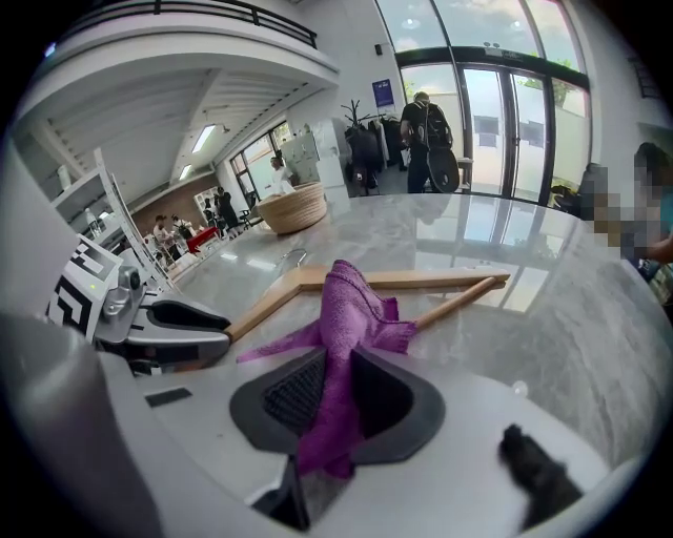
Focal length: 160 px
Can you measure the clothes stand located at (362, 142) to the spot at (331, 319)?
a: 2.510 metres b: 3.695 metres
a
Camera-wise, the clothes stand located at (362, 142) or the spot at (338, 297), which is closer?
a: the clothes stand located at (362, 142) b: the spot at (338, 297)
b
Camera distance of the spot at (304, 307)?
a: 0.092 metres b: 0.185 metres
b
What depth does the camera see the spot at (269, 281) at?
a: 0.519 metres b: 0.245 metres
b
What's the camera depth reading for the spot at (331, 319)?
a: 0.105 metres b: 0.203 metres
a
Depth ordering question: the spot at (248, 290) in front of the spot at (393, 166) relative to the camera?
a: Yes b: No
a
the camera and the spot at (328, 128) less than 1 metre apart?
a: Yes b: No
b
